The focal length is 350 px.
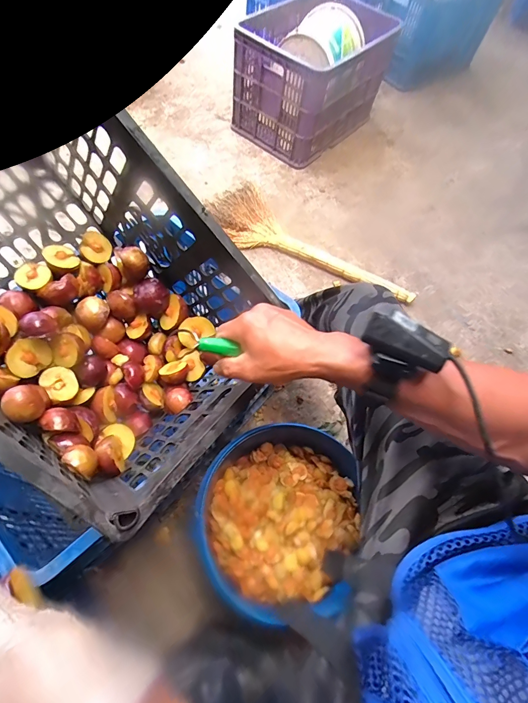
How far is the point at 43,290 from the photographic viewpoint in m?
0.529

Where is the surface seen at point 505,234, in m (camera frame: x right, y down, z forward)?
(0.850, -0.411, 1.274)

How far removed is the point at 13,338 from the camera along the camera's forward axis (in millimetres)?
480

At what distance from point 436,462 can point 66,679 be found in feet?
1.229

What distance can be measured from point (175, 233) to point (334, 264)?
0.682m

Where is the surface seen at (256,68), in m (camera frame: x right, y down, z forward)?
(-0.026, -0.891, 1.132)

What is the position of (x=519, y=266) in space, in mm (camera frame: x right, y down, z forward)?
(877, -291, 1238)

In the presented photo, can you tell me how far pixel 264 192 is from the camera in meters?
1.209

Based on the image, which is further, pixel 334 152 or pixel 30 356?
pixel 334 152

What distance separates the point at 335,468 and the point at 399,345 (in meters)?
0.353

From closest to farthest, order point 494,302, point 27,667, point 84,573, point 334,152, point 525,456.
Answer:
point 27,667 → point 525,456 → point 84,573 → point 494,302 → point 334,152

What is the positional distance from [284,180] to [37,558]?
1.256 m

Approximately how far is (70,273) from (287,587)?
57.6 cm

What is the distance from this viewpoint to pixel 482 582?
320mm

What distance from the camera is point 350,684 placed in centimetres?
31.0

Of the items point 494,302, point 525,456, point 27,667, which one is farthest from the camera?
point 494,302

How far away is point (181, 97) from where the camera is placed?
54.38 inches

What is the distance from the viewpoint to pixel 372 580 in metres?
0.374

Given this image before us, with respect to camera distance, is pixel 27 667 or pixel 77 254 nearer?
pixel 27 667

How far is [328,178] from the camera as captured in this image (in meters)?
1.307

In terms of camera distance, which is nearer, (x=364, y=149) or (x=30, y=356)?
(x=30, y=356)

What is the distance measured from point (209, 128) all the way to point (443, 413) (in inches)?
59.49

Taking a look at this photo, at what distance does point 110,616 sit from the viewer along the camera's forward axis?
1.785 feet
